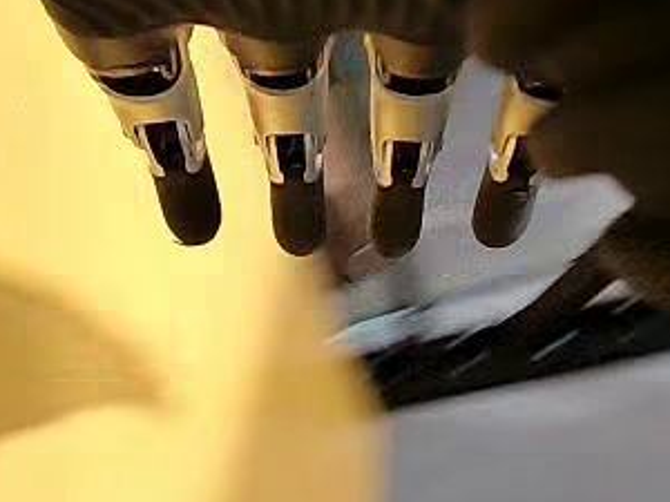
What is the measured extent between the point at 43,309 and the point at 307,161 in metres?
0.08

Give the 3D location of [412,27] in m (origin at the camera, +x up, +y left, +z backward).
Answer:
(0.026, -0.009, -0.085)

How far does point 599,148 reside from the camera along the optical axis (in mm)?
66

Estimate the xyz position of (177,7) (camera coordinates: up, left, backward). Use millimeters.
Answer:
(28, 19, -87)

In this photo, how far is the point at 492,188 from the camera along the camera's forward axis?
15.0 cm

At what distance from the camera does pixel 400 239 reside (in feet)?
0.57

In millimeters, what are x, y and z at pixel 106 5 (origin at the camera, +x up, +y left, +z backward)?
(29, 27, -87)

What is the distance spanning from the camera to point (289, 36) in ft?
0.31

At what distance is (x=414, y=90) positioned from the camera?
0.14 metres

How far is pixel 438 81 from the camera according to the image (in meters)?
0.13

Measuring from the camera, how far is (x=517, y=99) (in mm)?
119

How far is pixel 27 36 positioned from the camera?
195 mm

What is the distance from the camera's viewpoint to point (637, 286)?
7.0 centimetres
